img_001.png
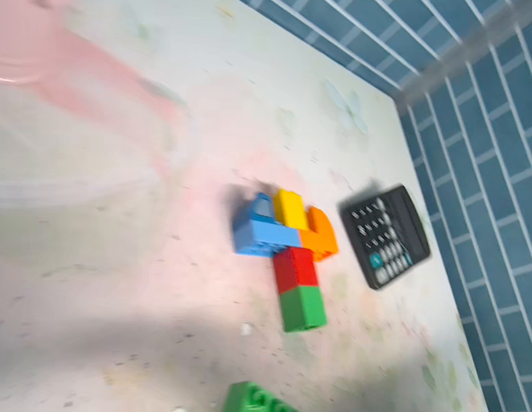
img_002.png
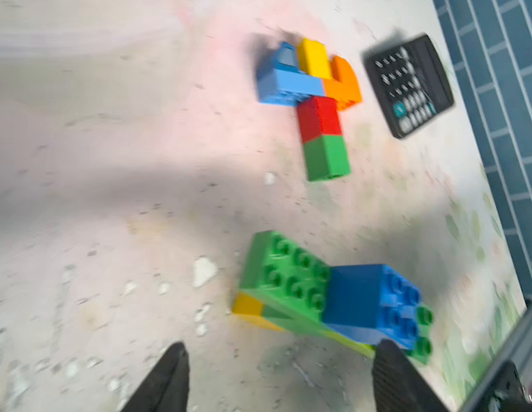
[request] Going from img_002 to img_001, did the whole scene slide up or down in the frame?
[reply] down
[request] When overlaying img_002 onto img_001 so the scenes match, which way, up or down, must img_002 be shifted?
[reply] down
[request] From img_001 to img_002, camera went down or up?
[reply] down
